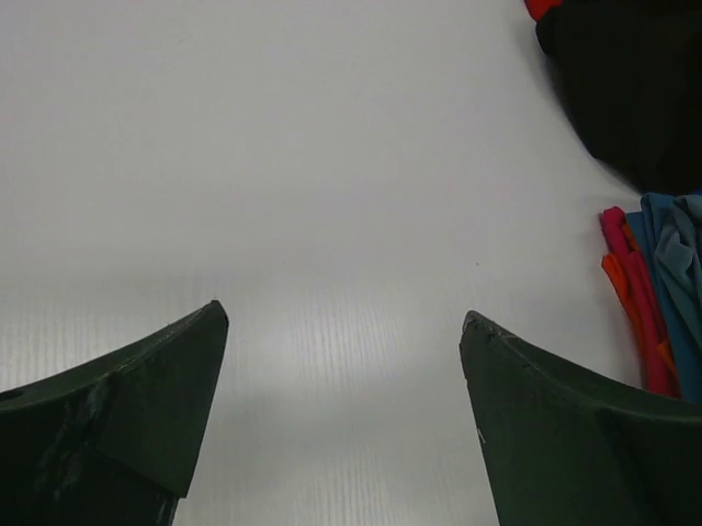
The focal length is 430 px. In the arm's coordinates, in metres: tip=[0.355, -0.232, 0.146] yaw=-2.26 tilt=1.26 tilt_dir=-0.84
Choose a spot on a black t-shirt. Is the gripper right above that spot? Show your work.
Black t-shirt: pixel (636, 87)
Where the gripper would land: (257, 365)
Offset right in the picture ≈ 0.326 m
Offset up in the picture ≈ 0.268 m
Picture right, in the arm's axes = (cos(yaw), sin(yaw)) = (cos(-2.26), sin(-2.26)) = (-0.636, -0.772)
Picture up, in the arm's axes = (-sin(yaw), cos(yaw)) = (0.772, -0.636)
Move = offset right × picture right + offset up × picture up = 0.326 × (-0.636, -0.772) + 0.268 × (0.772, -0.636) = (0.000, -0.422) m
Goal = tip + move = (0.355, -0.232) + (0.000, -0.422) = (0.355, -0.654) m
Distance to move = √(0.000² + (-0.422)²) = 0.422 m
Lined up (within 0.02 m)? 0.422 ≥ 0.02, so no
